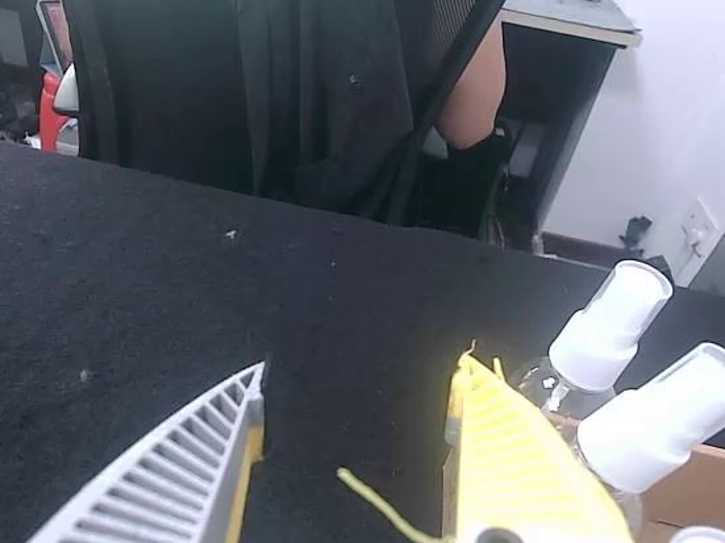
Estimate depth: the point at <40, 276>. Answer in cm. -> Approximately 35.9 cm
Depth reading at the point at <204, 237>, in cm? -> Approximately 41.9 cm
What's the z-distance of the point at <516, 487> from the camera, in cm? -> Approximately 9.1 cm
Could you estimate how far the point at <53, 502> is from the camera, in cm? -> Approximately 24.9 cm
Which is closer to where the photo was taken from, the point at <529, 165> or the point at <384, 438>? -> The point at <384, 438>
